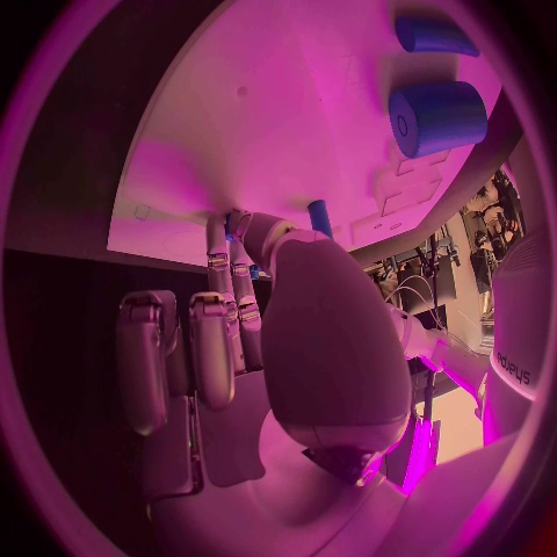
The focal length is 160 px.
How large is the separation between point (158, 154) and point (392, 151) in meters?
0.160

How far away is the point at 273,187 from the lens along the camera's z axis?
0.115m

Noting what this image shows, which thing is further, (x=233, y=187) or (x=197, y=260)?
(x=197, y=260)

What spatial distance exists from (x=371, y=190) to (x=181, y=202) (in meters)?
0.177

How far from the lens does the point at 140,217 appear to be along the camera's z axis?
9.8cm

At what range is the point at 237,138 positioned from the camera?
7.2 centimetres

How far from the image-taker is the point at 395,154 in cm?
8.7

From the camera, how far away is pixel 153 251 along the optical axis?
14.8 cm

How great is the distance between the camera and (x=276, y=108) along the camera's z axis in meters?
0.060

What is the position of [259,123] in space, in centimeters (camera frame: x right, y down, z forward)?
(-0.8, -6.4, 6.6)

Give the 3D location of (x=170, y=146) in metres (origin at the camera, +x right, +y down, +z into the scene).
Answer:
(-0.055, -0.056, 0.061)

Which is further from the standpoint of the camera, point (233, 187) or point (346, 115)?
point (233, 187)

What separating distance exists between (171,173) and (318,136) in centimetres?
9.2

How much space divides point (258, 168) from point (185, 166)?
4.7 centimetres

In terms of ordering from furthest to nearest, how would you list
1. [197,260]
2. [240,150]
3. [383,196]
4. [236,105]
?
[197,260] > [383,196] > [240,150] > [236,105]

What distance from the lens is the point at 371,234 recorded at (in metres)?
0.241

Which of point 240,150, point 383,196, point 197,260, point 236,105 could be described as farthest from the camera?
point 197,260

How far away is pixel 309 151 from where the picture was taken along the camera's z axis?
8.8cm

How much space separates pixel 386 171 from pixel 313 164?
0.245 feet

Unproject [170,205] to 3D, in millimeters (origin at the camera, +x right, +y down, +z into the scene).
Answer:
(-80, -44, 100)

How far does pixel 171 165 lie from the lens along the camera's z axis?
7.2 centimetres

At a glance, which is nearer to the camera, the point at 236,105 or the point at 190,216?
the point at 236,105
